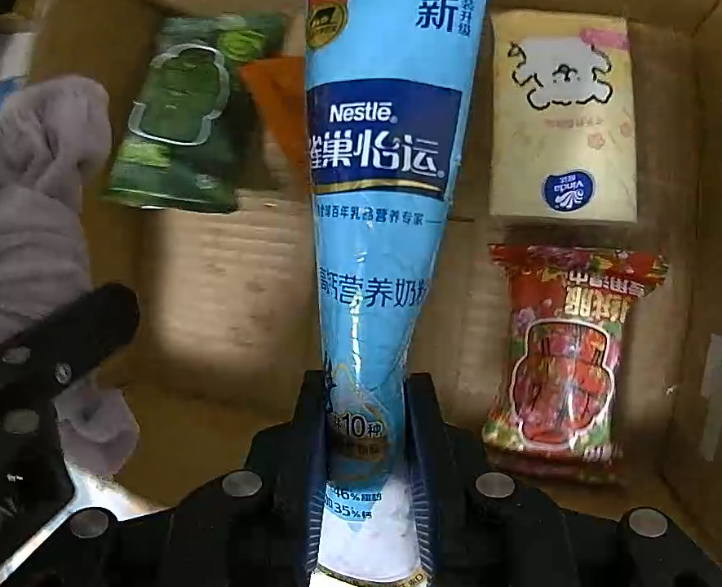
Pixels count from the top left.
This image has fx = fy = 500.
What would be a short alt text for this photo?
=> Robot gripper holding a package above a box
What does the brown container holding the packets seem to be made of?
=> Cardboard
I need to know: is point (656, 124) nearer the camera than the blue Nestle pouch located at (387, 162) is?
=> Nope.
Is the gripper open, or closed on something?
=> Closed on a package
